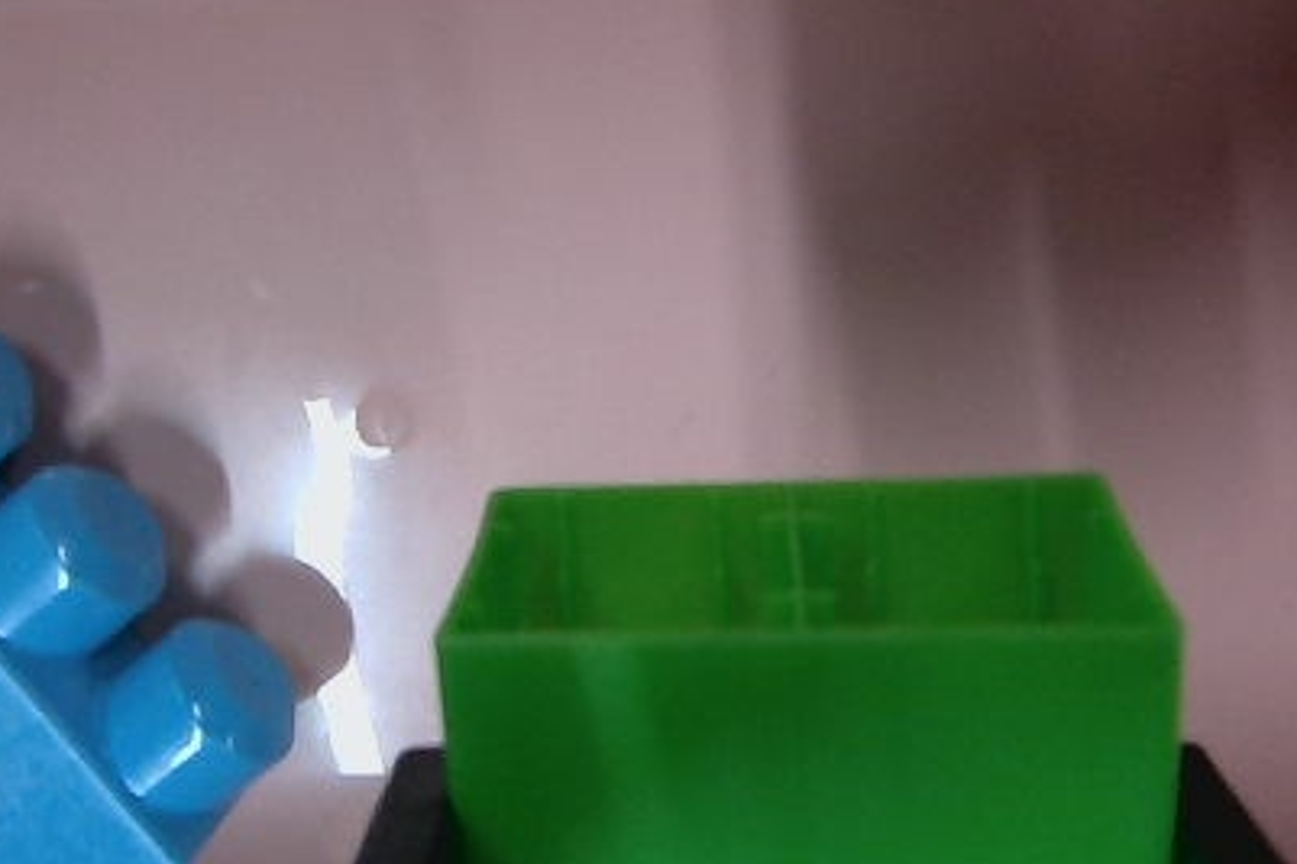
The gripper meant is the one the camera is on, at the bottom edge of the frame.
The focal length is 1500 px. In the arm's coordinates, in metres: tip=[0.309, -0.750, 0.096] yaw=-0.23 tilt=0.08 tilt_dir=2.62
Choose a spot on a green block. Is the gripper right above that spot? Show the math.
Green block: pixel (797, 739)
Spot straight below the gripper: (800, 824)
Offset right in the image ≈ 0.000 m
Offset up in the image ≈ 0.021 m
Image right, in the arm's axes = (cos(yaw), sin(yaw)) = (cos(-0.23), sin(-0.23)) = (0.974, -0.228)
Image up, in the arm's axes = (-sin(yaw), cos(yaw)) = (0.228, 0.974)
Move = offset right × image right + offset up × image up = 0.000 × (0.974, -0.228) + 0.021 × (0.228, 0.974) = (0.005, 0.020) m
Target = tip + move = (0.309, -0.750) + (0.005, 0.020) = (0.314, -0.730) m
Length of the move = √(0.005² + 0.020²) = 0.021 m
Lined up (within 0.02 m)? 0.021 ≥ 0.02, so no
